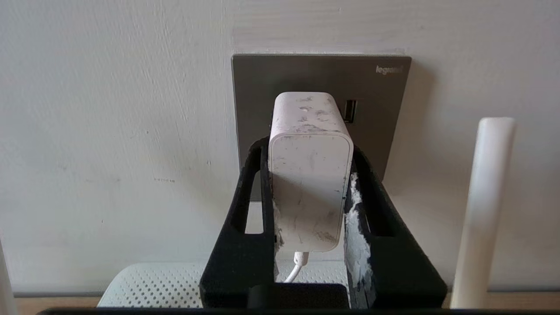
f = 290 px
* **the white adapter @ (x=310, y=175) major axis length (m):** 0.064
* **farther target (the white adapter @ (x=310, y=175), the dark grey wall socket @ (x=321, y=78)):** dark grey wall socket
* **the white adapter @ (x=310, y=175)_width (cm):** 2.7
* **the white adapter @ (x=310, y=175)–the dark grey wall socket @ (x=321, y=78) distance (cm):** 6.2
